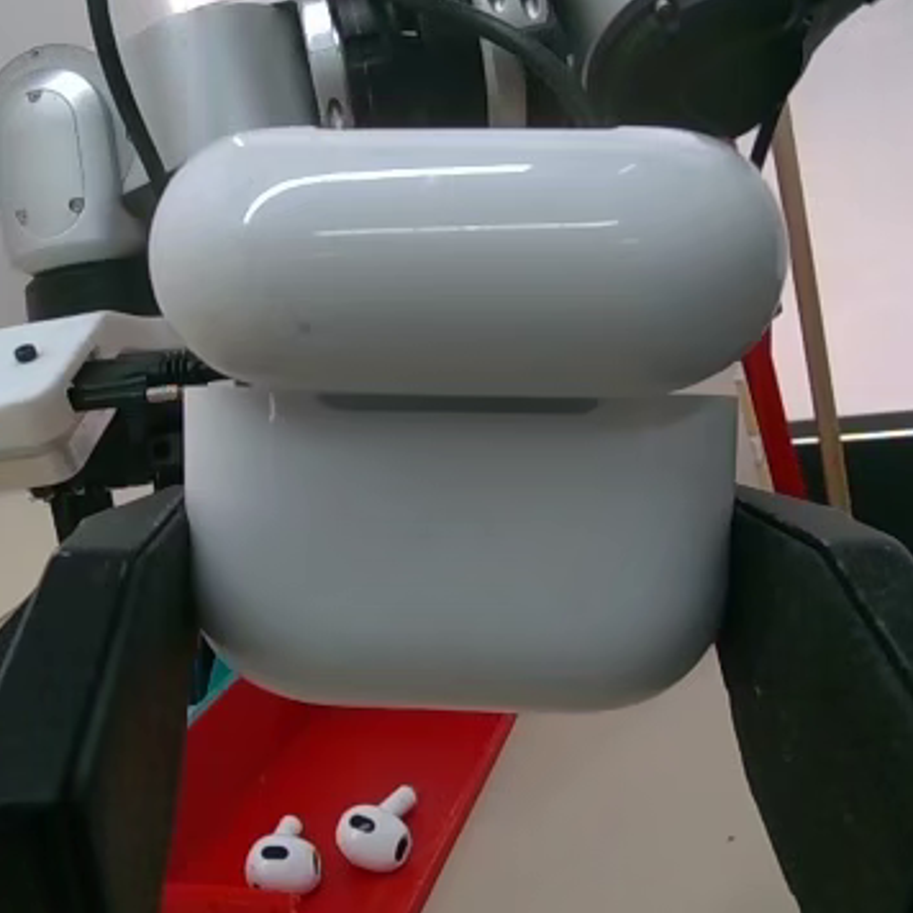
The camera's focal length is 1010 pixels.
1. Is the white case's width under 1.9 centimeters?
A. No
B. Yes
A
